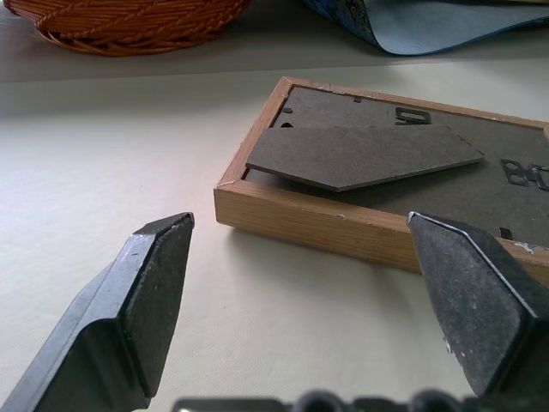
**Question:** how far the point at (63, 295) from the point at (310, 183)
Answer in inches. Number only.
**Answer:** 4.3

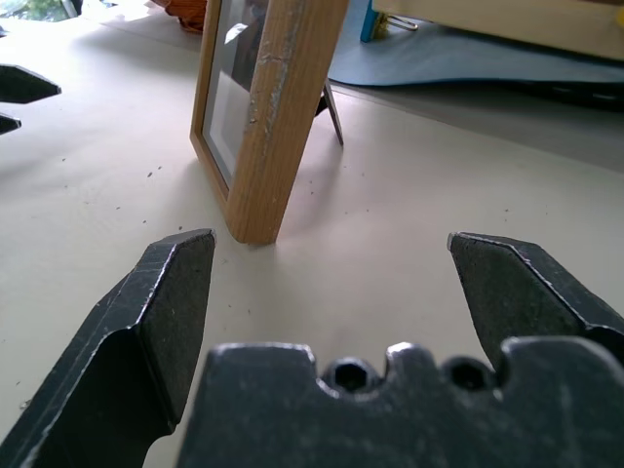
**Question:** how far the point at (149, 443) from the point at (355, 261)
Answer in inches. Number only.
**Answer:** 5.3

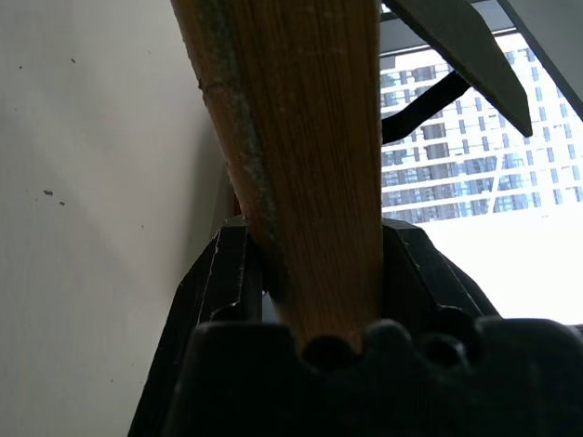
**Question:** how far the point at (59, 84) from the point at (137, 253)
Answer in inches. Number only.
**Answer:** 4.7

